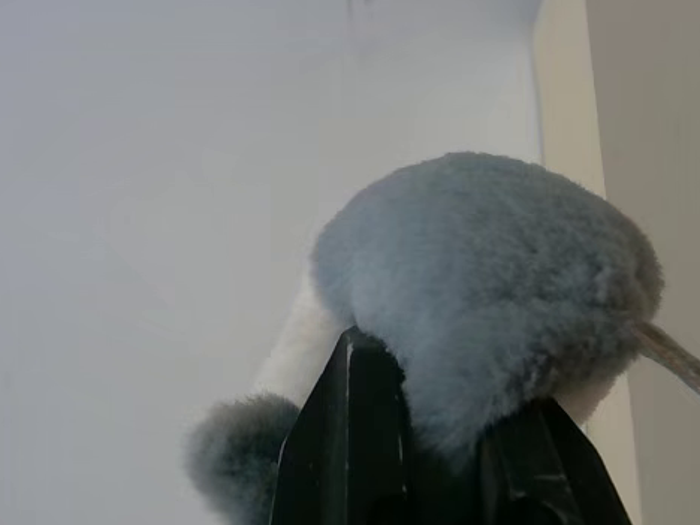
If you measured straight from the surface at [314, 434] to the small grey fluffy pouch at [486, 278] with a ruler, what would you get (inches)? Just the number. 1.1
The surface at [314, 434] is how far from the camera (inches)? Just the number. 2.8
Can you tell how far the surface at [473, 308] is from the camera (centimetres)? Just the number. 7.3
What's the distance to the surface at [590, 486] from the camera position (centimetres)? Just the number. 6.5
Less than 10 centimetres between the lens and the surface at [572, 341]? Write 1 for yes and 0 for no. 1
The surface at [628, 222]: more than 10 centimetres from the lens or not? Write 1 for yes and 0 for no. 0
